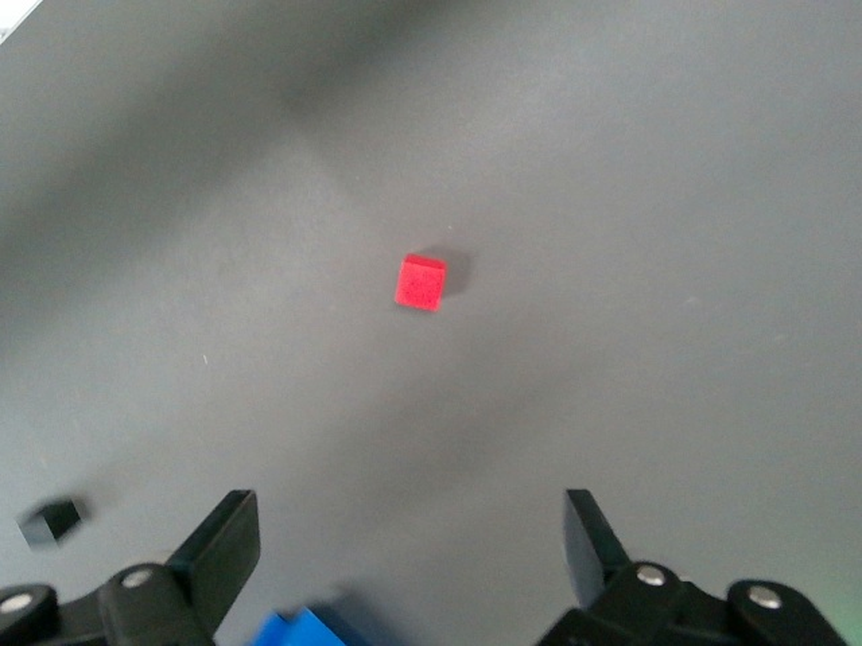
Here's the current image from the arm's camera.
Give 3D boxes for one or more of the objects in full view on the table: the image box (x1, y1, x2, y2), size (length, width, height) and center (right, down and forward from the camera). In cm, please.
1. red cube: [395, 254, 446, 311]; [3.9, 3.7, 3.8]; [-0.7, -3.6, 44.1] cm

